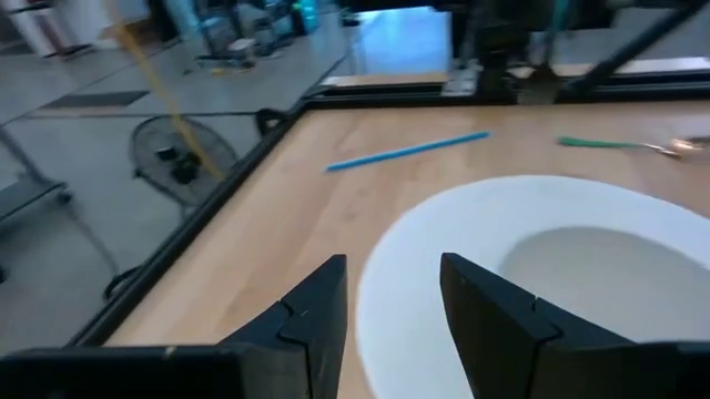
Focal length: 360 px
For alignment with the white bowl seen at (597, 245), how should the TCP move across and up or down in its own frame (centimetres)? 18.1 right, then 7.4 down
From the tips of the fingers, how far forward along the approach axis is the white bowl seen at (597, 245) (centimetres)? 16.1
